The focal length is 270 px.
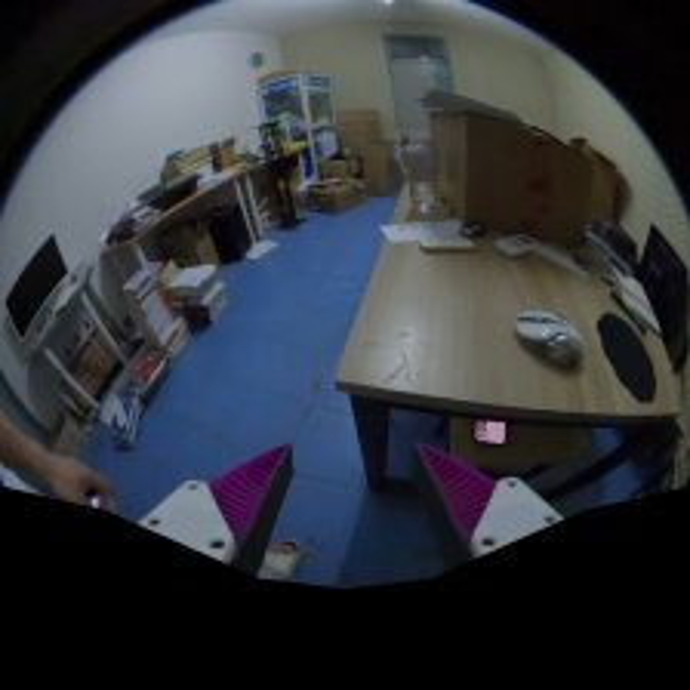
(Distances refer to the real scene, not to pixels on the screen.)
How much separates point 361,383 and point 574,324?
0.371 meters

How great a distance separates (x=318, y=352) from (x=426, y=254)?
86.2cm

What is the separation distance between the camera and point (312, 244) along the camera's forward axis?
2.075 metres

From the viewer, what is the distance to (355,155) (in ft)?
8.720

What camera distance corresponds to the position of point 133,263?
54.38 inches

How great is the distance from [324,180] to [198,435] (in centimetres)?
286.4

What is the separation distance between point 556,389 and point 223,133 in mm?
3024

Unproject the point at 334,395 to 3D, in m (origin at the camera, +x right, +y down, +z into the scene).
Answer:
(-0.047, 0.212, 1.099)

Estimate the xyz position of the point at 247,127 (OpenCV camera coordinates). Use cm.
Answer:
(-107.0, -237.4, 205.5)

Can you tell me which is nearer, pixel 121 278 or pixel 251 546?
pixel 251 546

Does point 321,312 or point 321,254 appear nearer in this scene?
point 321,312

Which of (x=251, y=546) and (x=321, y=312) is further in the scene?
(x=321, y=312)

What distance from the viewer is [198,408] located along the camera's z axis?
110.0 cm

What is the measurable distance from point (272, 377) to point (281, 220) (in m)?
1.884

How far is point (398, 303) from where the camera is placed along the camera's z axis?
393mm

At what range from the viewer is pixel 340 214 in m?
2.494

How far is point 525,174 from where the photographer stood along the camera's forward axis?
0.421m

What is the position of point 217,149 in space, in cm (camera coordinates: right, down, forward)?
(-112.5, -170.8, 167.1)

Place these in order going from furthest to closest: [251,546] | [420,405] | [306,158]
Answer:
[306,158], [420,405], [251,546]

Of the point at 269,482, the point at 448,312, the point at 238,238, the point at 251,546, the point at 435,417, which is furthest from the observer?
the point at 238,238

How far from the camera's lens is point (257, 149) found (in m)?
2.246

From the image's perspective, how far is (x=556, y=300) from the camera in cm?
36.5

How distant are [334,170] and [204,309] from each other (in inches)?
89.60
